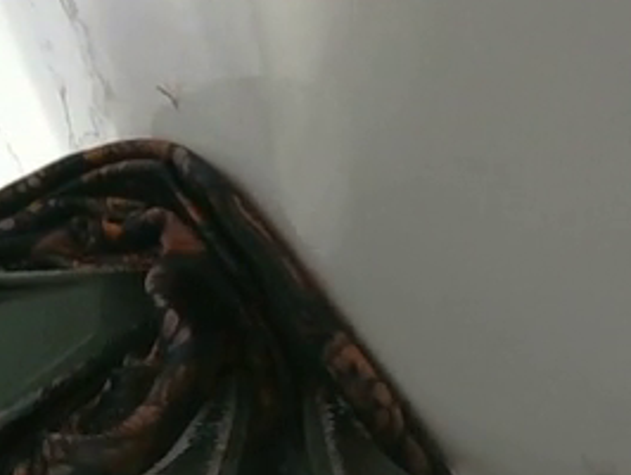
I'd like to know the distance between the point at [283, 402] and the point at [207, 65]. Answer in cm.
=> ~5.2 cm
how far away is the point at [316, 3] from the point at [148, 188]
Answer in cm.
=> ~6.3 cm
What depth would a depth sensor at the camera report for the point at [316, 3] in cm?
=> ~9.8 cm
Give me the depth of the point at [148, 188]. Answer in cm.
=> ~15.3 cm
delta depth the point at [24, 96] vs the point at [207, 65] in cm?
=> ~8.8 cm
